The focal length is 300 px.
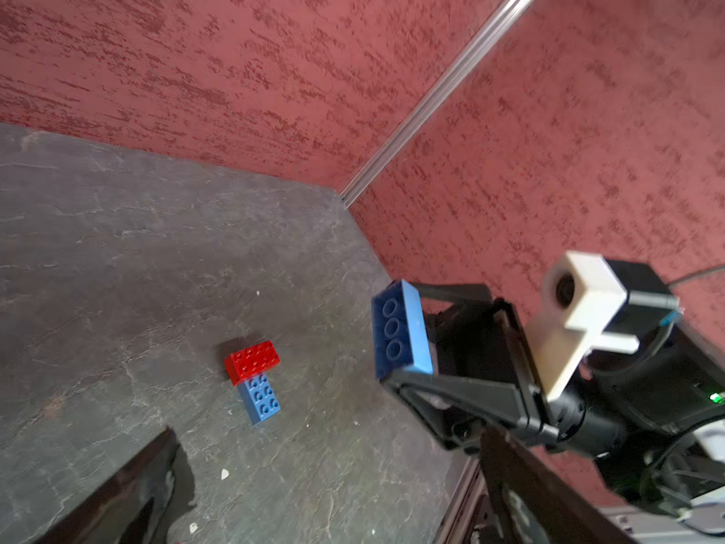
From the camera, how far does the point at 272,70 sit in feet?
1.635

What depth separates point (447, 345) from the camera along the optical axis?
269mm

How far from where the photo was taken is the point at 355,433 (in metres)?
0.468

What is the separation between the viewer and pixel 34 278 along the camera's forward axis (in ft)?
0.904

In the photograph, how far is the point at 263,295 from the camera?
48.7cm

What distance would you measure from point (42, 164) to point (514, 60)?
2.946 feet

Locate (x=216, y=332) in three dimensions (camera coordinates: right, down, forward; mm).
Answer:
(-195, 76, 391)

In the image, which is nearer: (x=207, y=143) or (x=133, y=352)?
(x=133, y=352)

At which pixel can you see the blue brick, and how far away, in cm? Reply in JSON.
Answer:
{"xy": [401, 329], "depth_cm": 20.7}

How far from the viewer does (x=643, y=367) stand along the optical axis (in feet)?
0.738

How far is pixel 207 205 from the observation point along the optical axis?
506 millimetres

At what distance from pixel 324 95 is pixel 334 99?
0.102 feet

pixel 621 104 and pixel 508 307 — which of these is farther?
pixel 621 104

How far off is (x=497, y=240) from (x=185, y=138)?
2.290ft

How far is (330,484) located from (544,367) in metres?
0.314

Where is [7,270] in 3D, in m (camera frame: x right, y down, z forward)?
(-0.347, -0.001, 0.263)

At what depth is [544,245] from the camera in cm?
72.1

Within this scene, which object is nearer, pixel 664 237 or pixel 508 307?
pixel 508 307
